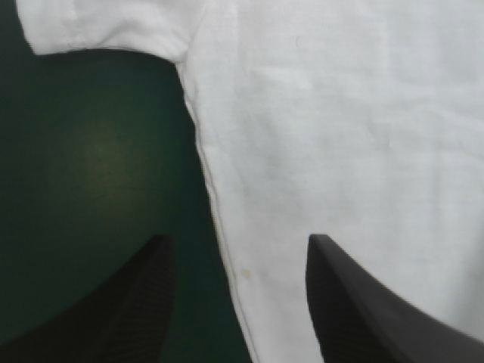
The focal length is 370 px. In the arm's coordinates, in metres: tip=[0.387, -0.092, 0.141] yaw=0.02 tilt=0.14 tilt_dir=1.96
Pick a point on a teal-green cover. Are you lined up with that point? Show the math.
Teal-green cover: at (91, 151)
Going straight down, the gripper lands at: (247, 204)
Gap right in the picture ≈ -0.070 m
Gap up in the picture ≈ 0.026 m
Picture right, in the arm's axes = (cos(yaw), sin(yaw)) = (cos(0.02), sin(0.02)) = (1.000, 0.020)
Picture up, in the arm's axes = (-sin(yaw), cos(yaw)) = (-0.020, 1.000)
Move = gap right × picture right + gap up × picture up = -0.070 × (1.000, 0.020) + 0.026 × (-0.020, 1.000) = (-0.071, 0.025) m
Goal = tip + move = (0.387, -0.092) + (-0.071, 0.025) = (0.316, -0.067) m
Distance to move = √((-0.071)² + 0.025²) = 0.075 m
Lined up (within 0.02 m)? 0.075 ≥ 0.02, so no
